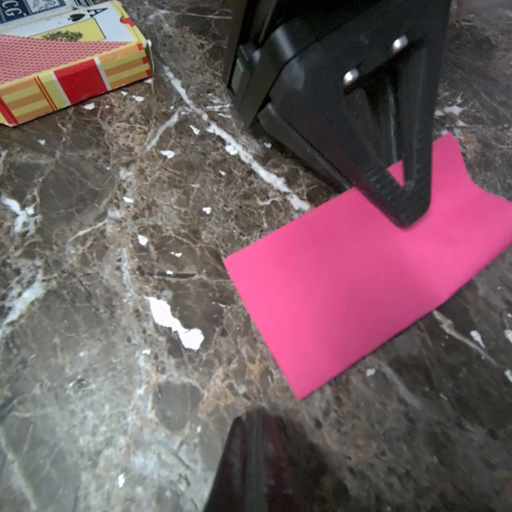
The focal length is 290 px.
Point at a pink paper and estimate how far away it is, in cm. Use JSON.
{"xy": [336, 281], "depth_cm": 11.6}
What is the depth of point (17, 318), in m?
0.122
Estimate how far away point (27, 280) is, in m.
0.130
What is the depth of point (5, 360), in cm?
11.4
